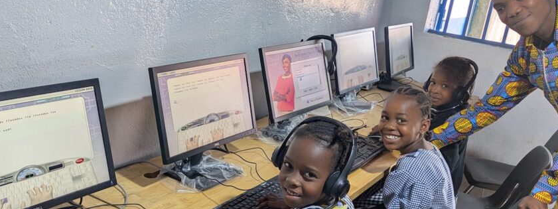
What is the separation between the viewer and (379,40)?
3.40m

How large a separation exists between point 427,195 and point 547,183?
0.42m

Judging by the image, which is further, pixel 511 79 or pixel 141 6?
pixel 511 79

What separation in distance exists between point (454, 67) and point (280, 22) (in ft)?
2.99

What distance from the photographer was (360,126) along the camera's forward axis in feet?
7.42

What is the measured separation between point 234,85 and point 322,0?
1.07 meters

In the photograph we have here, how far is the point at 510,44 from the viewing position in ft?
9.77

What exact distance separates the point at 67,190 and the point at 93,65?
42 centimetres

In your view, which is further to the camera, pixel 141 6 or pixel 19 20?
pixel 141 6

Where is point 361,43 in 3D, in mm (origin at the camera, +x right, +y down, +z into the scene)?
(488, -363, 2642)

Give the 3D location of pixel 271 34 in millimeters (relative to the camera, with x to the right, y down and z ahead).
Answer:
(-39, -347, 2191)

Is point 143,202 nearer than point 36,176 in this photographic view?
No

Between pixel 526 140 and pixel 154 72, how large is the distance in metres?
2.68

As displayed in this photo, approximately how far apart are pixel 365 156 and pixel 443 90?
699mm

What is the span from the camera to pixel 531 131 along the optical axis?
3.01 metres

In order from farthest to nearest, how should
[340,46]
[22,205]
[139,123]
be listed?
[340,46], [139,123], [22,205]

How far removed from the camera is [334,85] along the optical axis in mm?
2593

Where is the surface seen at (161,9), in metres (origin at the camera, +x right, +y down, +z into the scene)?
(-0.41, -0.33, 1.56)

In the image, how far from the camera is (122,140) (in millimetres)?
1560

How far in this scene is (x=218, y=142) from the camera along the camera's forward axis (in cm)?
162

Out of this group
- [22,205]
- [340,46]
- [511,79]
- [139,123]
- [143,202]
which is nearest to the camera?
[22,205]

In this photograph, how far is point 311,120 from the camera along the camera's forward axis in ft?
3.91

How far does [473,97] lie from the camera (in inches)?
121
